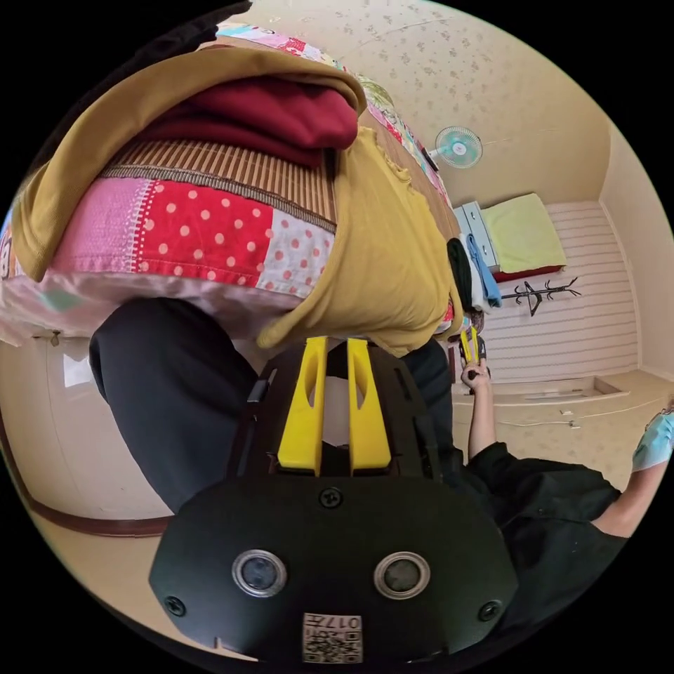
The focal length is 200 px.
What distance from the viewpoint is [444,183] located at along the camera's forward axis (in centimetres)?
152.0

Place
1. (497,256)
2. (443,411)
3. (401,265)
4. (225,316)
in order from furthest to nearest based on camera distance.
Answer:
(497,256), (443,411), (401,265), (225,316)

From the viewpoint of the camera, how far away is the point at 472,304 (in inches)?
29.62

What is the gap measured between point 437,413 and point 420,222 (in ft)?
1.639

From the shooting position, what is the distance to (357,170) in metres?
0.235

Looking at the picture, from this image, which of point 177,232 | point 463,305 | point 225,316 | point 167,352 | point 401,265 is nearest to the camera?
point 177,232

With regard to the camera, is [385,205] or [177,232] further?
[385,205]

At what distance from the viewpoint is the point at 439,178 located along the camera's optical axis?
114.9cm

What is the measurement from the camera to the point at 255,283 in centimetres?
17.3

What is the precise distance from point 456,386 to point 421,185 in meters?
2.611

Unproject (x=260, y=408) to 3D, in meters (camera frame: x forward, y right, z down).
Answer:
(0.078, -0.033, 0.028)

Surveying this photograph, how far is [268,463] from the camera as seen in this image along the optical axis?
0.059 m

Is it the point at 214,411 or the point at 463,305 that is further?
the point at 463,305

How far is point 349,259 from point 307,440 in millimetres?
211

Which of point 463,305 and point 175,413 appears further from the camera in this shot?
point 463,305

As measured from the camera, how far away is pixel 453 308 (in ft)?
2.054

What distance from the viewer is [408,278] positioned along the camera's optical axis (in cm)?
32.4

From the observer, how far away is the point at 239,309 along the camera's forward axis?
217 mm

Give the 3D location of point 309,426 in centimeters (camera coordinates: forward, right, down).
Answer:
(7.3, -1.1, 3.2)

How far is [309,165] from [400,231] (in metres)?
0.190

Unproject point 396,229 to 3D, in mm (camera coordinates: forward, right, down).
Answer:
(295, 97, -191)

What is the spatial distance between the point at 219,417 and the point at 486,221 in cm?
286.0

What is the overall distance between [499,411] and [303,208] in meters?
1.878
